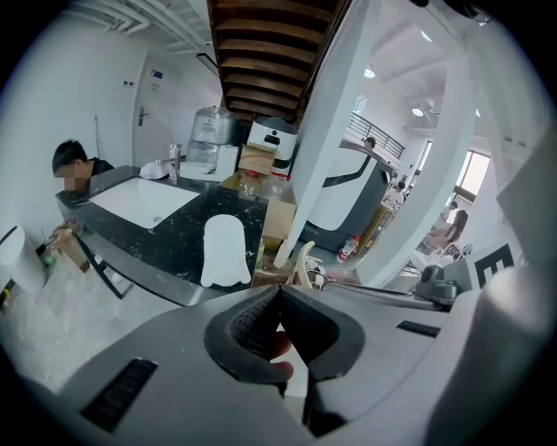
| depth to the spot at (x=384, y=156) (metres) | 4.74 |
| the spot at (x=370, y=262) observed depth (metres) | 1.08 |
| Distance (the spot at (x=382, y=119), the spot at (x=332, y=233)) (metres) | 6.94 |
| the spot at (x=332, y=233)-the spot at (x=382, y=119) closer to camera | spot at (x=332, y=233) |
| the spot at (x=239, y=120) camera depth (metres) | 1.42 |
| nearer the camera, the spot at (x=172, y=163) or the spot at (x=317, y=227) | spot at (x=172, y=163) |
| direct distance the spot at (x=239, y=120)–the spot at (x=172, y=163) (metres) | 1.38 |
